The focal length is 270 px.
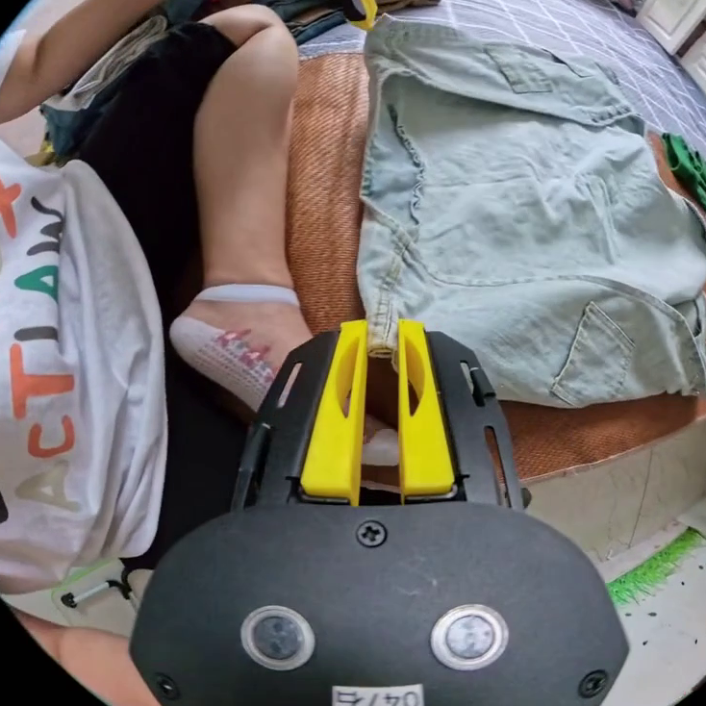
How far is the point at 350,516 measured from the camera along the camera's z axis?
52 mm

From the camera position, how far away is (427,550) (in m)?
0.045

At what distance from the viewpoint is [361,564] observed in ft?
0.147

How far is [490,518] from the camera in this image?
4.7 centimetres

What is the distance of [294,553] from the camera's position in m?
0.047

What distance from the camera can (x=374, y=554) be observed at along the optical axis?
0.151ft

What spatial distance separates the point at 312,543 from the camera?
0.049 meters
